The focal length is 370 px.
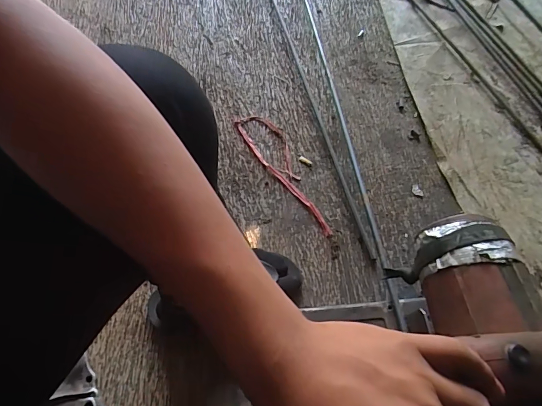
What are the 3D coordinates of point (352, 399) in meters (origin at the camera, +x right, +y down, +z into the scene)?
(0.040, 0.097, 0.182)

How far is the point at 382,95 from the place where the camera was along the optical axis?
948 mm

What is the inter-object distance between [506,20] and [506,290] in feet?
3.64

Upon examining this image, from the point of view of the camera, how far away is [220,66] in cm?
96.6

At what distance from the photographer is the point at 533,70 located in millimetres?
1004

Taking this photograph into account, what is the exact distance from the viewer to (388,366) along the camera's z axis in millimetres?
192

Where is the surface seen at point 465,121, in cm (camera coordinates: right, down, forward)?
(48.2, -20.3, 91.1)

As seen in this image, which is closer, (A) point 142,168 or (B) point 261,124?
(A) point 142,168

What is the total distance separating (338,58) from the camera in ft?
3.33

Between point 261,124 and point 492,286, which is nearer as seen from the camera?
point 492,286

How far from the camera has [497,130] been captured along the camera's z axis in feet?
2.94

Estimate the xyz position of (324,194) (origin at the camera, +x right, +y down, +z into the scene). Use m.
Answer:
(0.114, -0.018, 0.788)

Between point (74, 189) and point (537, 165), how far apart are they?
980 mm

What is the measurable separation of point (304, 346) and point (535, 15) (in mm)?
1420

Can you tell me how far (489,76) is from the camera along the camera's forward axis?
0.98m

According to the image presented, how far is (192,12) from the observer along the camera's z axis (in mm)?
1083

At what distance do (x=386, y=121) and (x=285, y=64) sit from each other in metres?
0.31

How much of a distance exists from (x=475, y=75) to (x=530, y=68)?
166mm

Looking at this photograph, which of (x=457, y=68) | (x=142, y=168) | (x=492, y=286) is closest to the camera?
(x=142, y=168)

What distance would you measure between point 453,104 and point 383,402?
0.93 metres

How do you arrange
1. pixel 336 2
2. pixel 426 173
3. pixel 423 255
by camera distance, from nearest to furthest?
pixel 423 255 < pixel 426 173 < pixel 336 2

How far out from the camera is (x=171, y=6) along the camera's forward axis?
1.08 meters

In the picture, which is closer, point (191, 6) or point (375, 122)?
point (375, 122)
